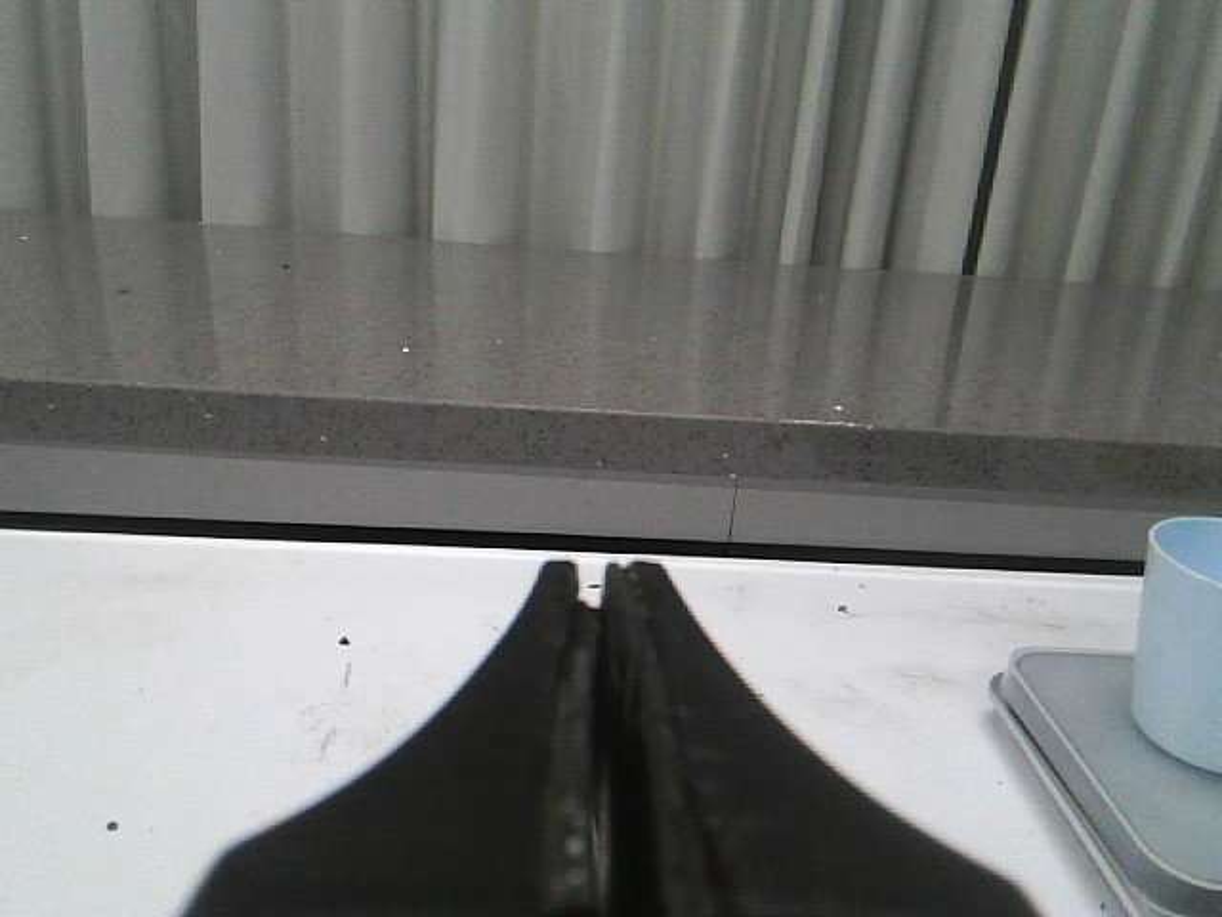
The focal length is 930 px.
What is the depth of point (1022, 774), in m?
0.419
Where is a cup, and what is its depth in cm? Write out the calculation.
Pixel: (1177, 679)
Edge pixels: (1177, 518), (1177, 755)
Apparent size = 755 − 518 = 237 px
Real size ≈ 9.5 cm
Depth = focal length × real size ÷ apparent size = 930 × 9.5 ÷ 237 = 37.3 cm
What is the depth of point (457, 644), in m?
0.484
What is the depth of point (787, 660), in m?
0.492
